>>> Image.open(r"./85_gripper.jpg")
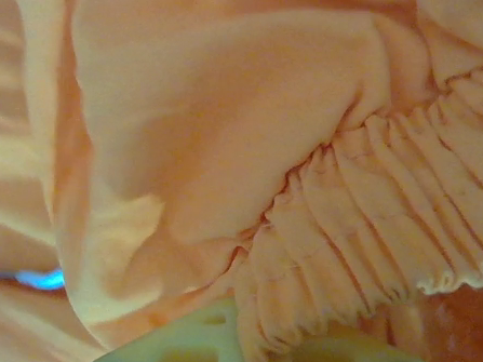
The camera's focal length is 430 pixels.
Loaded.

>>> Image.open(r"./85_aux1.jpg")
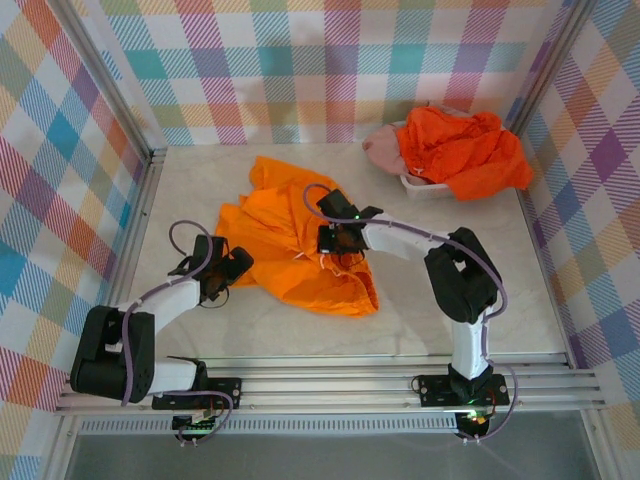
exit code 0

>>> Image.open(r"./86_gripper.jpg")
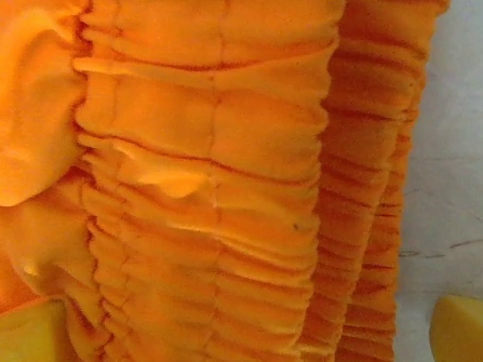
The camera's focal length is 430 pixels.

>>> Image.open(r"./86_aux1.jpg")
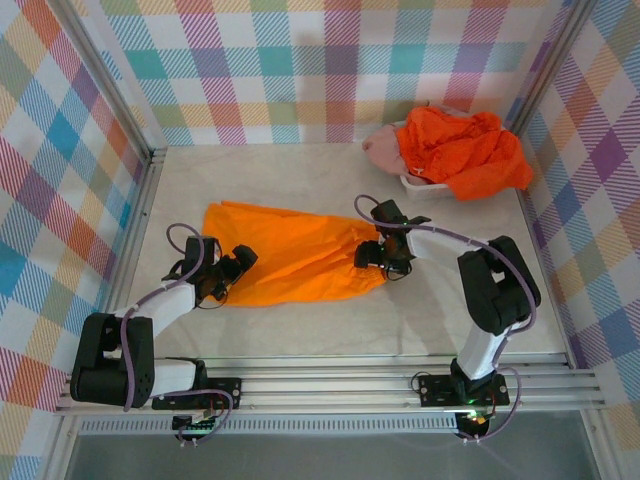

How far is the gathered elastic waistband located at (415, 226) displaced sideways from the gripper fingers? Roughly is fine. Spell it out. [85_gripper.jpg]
One inch right.
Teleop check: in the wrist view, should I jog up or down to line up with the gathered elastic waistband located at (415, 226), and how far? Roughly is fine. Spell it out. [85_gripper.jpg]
One inch up.
